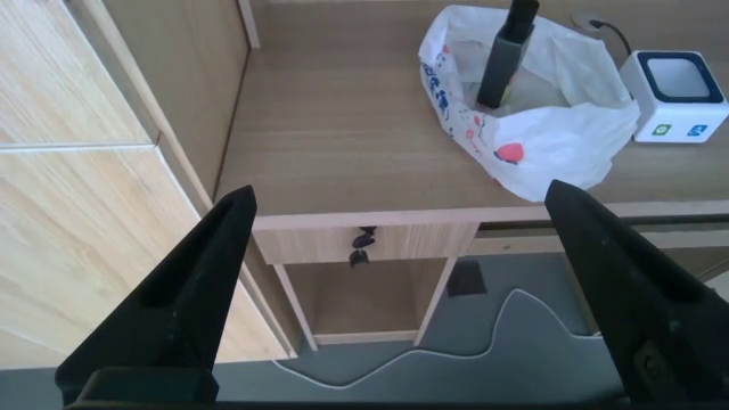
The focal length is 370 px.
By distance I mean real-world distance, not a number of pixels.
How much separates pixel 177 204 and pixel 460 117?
333mm

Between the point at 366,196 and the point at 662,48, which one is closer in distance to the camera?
the point at 366,196

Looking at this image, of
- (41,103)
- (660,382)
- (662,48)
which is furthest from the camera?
(662,48)

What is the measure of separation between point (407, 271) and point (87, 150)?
79.2 centimetres

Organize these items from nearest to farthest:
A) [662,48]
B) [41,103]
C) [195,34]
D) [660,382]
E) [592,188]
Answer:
[660,382], [41,103], [195,34], [592,188], [662,48]

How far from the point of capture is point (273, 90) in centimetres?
55.1

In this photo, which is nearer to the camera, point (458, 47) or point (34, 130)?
point (34, 130)

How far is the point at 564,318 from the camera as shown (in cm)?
108.8

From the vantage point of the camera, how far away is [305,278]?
841 millimetres

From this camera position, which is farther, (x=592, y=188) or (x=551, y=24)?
(x=551, y=24)

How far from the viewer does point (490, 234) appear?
0.535 meters

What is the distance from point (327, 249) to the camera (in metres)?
0.511

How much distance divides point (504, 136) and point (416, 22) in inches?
15.10

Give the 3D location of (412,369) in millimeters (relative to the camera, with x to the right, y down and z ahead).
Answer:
(130, 421, 994)

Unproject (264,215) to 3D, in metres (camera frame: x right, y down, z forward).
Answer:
(-0.112, 0.006, 0.427)

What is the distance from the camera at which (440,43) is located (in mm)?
518

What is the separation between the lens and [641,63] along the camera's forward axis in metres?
0.496

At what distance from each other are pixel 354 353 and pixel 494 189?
0.716m

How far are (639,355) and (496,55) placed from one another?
1.539 ft

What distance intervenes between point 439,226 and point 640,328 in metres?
0.404

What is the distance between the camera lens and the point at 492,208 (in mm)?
442

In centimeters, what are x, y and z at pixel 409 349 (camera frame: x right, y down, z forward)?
(12.4, 37.8, 102.4)

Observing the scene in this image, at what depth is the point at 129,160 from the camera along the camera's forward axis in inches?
13.71
